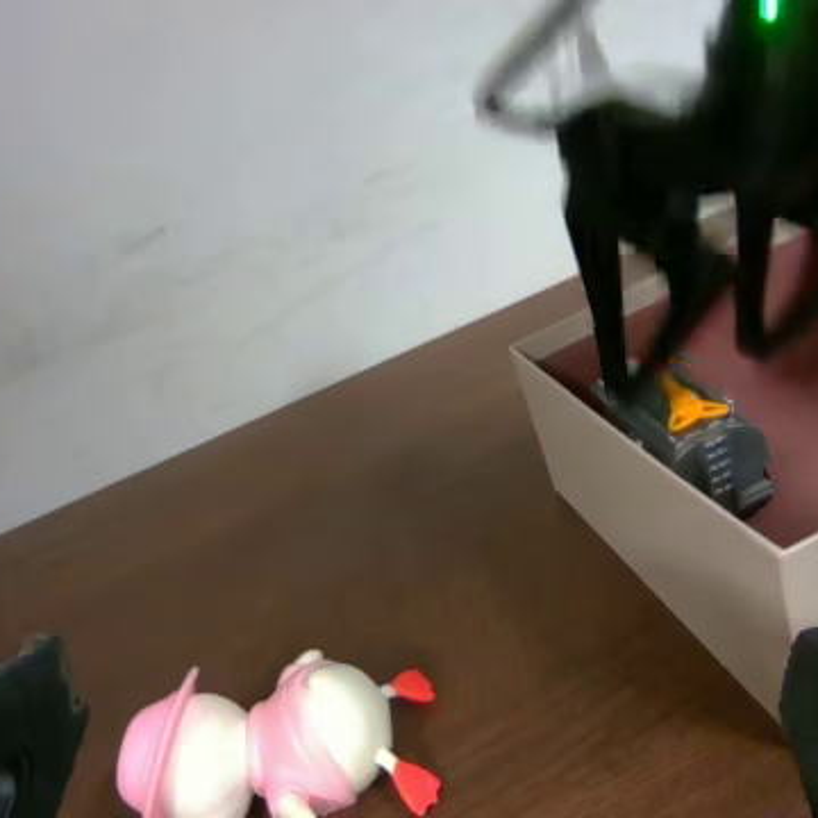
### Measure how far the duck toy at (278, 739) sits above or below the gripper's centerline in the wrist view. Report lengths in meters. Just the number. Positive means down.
0.160

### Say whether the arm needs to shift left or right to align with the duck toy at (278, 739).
left

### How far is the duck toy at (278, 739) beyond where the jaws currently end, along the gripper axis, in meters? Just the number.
0.122

